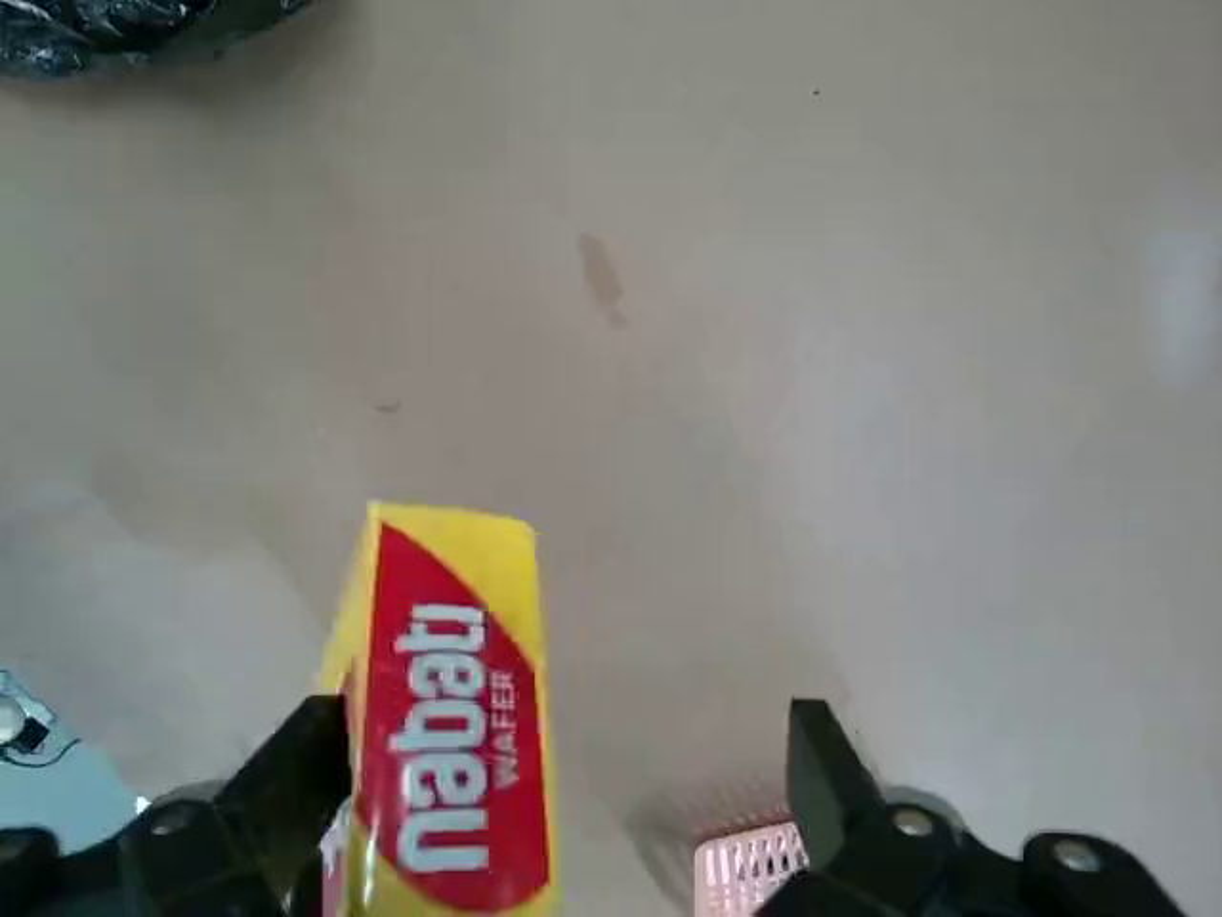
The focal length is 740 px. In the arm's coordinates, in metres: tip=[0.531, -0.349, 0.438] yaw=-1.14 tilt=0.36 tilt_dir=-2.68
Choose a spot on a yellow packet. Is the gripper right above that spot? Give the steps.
Yellow packet: at (434, 658)
Going straight down, the gripper lands at: (605, 260)
Gap right in the image ~ -0.023 m
Gap up in the image ~ 0.029 m (as if seen from straight overhead; perspective puts the point's pixel below the landing spot)
Image right, in the arm's axes = (cos(yaw), sin(yaw)) = (cos(-1.14), sin(-1.14)) = (0.418, -0.909)
Image up, in the arm's axes = (-sin(yaw), cos(yaw)) = (0.909, 0.418)
Move = gap right * image right + gap up * image up = -0.023 * (0.418, -0.909) + 0.029 * (0.909, 0.418) = (0.017, 0.033) m
New position = tip + move = (0.531, -0.349) + (0.017, 0.033) = (0.548, -0.316) m
Length of the move = sqrt(0.017**2 + 0.033**2) = 0.037 m
Lined up (within 0.02 m)? 0.037 >= 0.02, so no
